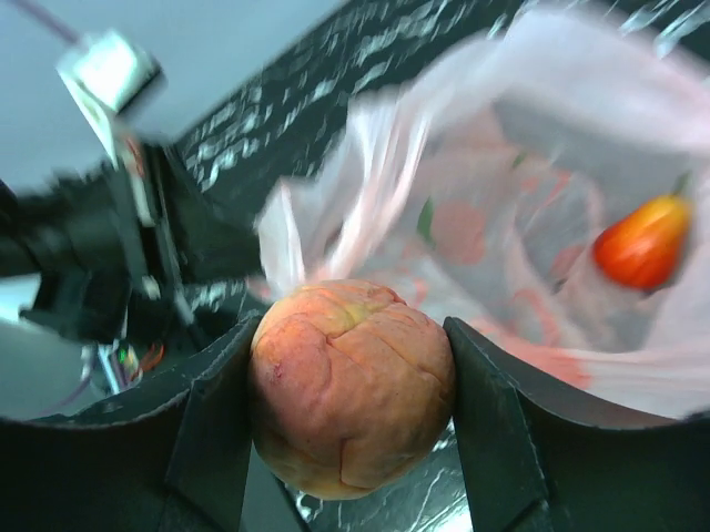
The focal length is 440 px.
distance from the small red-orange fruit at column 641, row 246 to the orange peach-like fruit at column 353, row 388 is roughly 14.4 inches
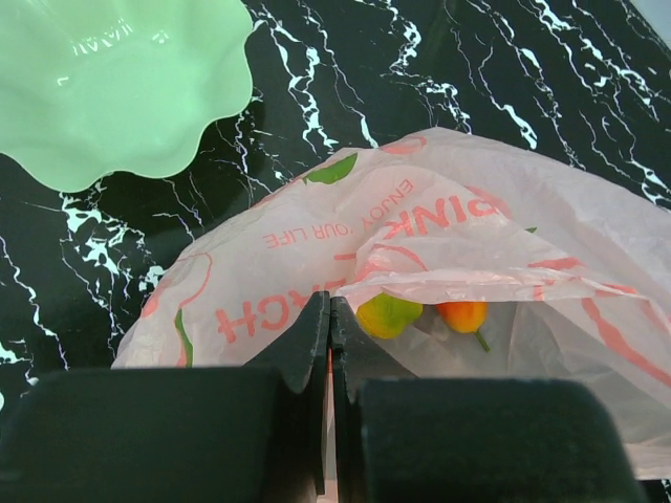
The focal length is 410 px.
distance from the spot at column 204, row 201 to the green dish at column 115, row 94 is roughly 5.1 inches
